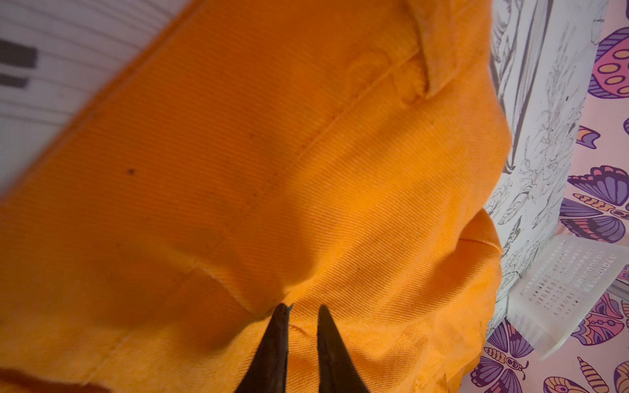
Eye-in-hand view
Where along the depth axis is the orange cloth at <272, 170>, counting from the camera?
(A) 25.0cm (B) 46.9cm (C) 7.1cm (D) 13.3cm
C
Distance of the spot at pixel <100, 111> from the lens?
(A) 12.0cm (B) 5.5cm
B
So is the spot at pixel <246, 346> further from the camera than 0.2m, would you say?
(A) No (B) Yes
A
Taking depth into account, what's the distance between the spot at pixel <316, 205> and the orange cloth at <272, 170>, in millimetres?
20mm.
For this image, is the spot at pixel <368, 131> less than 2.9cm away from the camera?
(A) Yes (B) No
B
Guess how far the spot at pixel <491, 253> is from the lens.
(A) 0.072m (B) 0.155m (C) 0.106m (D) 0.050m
B
